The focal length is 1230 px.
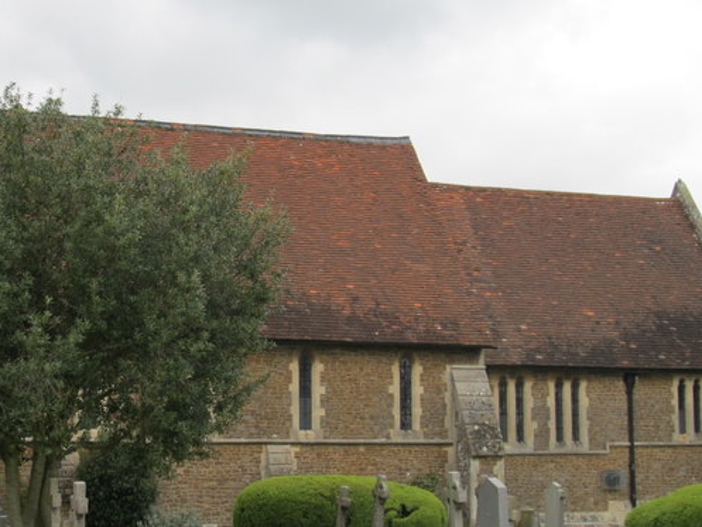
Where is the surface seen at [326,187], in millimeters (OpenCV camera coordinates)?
(-601, -1863, 30284)

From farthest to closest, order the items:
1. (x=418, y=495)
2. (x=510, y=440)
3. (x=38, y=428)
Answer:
(x=510, y=440) > (x=418, y=495) > (x=38, y=428)

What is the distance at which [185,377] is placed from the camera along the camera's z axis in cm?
1701

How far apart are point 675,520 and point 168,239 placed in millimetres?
9987

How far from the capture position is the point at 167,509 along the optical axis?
24728mm

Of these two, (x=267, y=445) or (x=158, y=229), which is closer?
(x=158, y=229)

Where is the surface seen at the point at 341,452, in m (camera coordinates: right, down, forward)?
(-0.22, 4.09, 26.66)

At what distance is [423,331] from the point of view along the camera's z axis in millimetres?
27370

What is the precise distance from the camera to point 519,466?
29.2 metres

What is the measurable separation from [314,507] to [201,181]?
7.54 metres

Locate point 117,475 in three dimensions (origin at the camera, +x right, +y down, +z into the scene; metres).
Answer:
(-4.48, 4.09, 23.36)

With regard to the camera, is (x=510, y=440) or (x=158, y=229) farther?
(x=510, y=440)

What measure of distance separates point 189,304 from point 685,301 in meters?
18.8

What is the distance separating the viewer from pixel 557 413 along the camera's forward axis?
97.7 ft

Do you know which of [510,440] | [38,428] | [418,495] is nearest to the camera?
[38,428]

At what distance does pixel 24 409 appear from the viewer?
16104 millimetres

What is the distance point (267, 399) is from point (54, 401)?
390 inches

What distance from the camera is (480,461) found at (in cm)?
2661

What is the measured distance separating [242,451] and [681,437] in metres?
11.4

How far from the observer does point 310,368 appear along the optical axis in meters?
26.7

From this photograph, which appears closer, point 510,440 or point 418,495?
point 418,495

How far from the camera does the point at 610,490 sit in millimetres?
29965

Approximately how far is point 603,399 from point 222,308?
1458cm
